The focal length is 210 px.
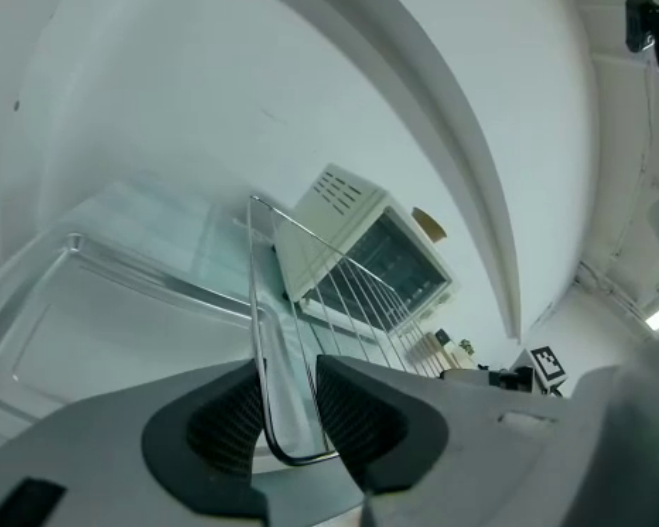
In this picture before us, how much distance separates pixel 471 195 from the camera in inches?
34.95

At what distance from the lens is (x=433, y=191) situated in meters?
0.803

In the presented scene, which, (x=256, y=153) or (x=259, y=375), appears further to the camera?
(x=256, y=153)

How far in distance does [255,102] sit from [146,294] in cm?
53.7

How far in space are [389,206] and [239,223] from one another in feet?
1.207

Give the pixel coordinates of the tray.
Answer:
(70,324)

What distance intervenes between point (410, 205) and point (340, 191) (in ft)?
1.700

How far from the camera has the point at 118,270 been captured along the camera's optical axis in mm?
164

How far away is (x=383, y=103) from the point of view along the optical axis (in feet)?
1.831

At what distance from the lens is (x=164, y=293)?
0.657 feet

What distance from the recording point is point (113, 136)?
345 mm

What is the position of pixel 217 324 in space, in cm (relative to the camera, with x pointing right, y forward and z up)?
(-13.4, 23.3, -7.6)

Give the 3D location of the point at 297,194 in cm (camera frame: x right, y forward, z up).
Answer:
(-9.5, 63.3, 21.5)

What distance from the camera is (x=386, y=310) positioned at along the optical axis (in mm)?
590

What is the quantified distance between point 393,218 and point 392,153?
44.8 centimetres

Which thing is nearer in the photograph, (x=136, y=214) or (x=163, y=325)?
(x=163, y=325)

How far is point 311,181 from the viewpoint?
0.626 metres

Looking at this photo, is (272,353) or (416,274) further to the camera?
(416,274)
